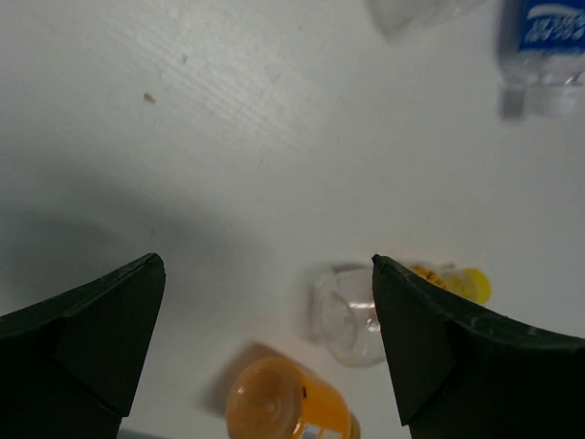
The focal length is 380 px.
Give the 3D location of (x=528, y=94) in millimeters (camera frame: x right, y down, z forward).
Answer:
(196, -104, 317)

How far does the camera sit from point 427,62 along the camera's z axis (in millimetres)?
272

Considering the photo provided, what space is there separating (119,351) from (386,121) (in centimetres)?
23.0

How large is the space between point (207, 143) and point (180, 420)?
0.670 ft

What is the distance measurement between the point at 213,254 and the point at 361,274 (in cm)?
11.3

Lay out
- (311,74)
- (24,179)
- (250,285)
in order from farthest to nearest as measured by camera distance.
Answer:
(250,285) > (311,74) > (24,179)

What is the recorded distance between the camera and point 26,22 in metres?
0.179

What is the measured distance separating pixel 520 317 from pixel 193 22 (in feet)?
1.353

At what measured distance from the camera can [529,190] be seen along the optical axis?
351mm

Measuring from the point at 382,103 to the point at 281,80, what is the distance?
7.8cm

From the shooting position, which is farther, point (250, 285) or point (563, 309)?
point (563, 309)

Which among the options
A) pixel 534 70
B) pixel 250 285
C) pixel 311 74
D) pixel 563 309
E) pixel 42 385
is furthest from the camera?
pixel 563 309

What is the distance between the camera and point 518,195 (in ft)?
1.138

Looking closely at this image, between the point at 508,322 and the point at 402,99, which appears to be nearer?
the point at 508,322

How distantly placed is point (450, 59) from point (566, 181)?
190 millimetres

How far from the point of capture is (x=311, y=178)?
26.2 cm

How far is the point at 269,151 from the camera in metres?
0.245

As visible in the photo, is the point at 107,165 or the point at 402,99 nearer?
the point at 107,165

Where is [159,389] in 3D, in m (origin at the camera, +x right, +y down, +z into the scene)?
(-0.094, 0.121, 0.261)

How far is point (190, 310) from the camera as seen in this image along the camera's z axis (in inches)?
10.00

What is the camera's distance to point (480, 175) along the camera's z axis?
0.322m

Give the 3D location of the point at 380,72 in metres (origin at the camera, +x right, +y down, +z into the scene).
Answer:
(0.060, -0.101, 0.260)

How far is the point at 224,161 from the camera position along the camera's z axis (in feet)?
0.773
